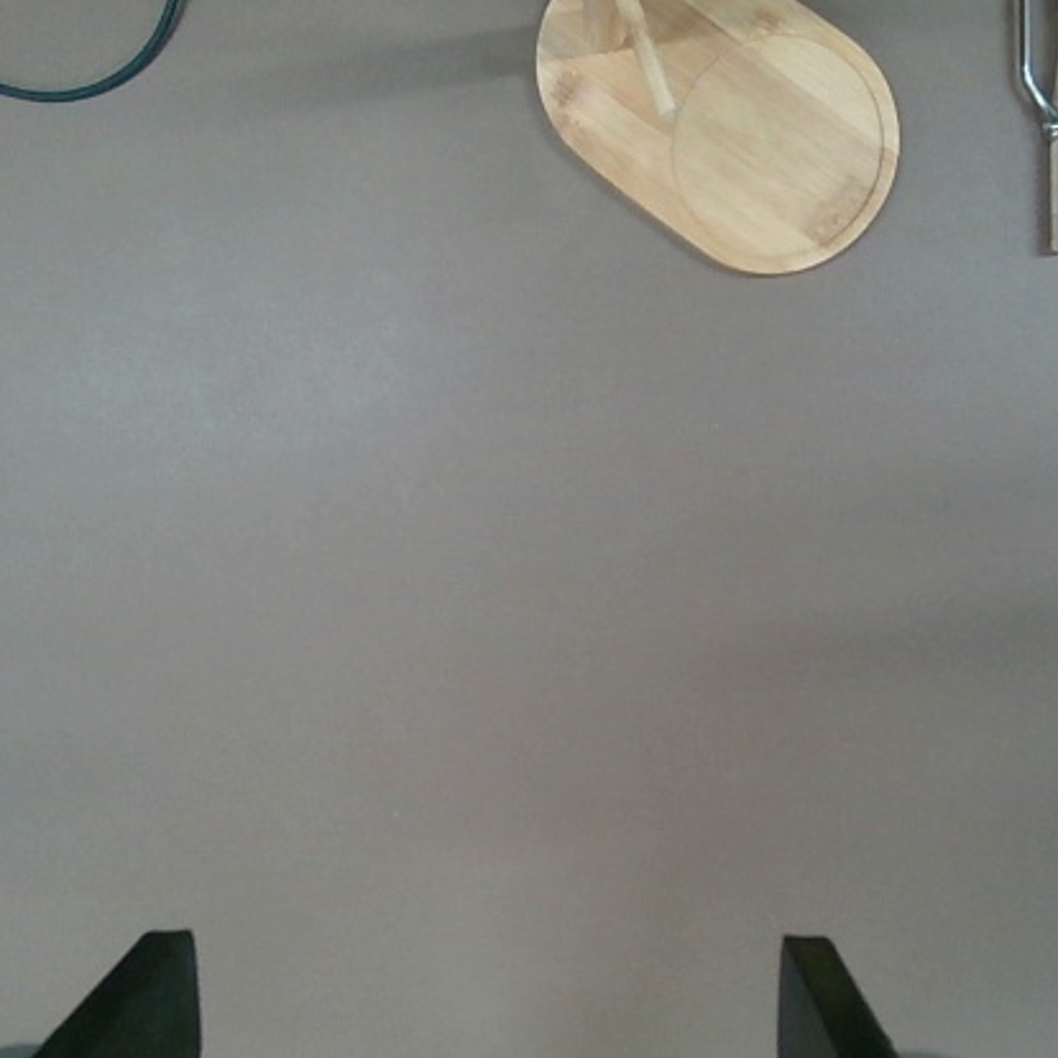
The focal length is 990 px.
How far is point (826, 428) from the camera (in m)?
0.60
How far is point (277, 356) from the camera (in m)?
0.61
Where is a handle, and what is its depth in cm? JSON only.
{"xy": [1049, 116], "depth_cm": 55.2}
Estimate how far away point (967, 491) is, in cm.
60.4
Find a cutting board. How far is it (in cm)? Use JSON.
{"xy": [773, 167], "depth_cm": 56.3}
